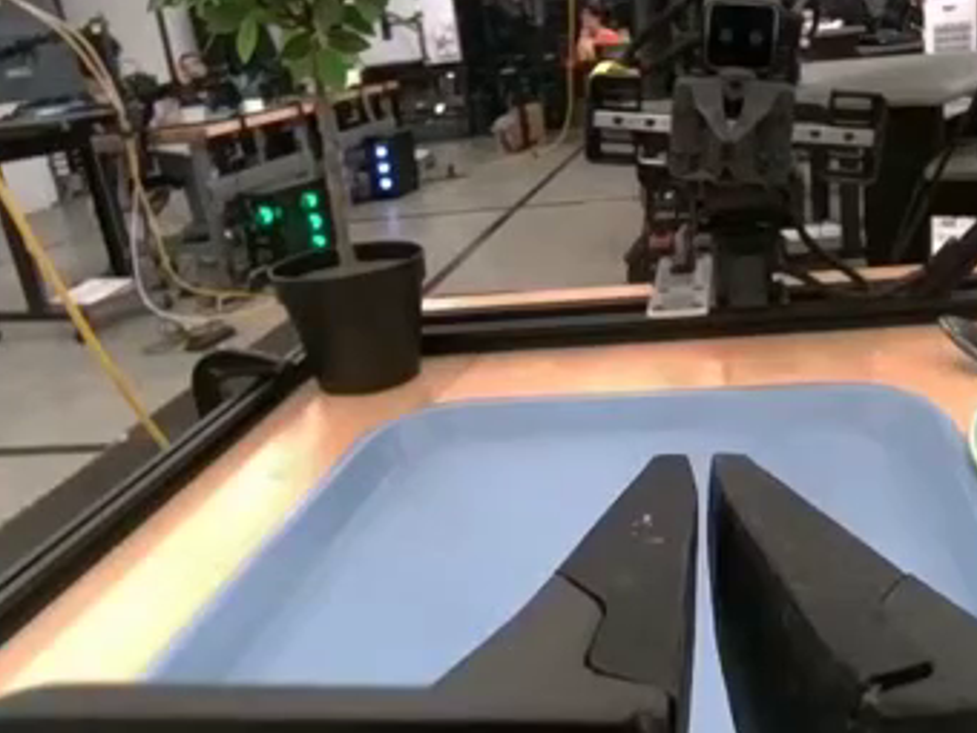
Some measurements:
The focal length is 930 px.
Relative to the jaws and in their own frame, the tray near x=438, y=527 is 0.105 meters to the left, 0.205 meters down and 0.339 meters forward.
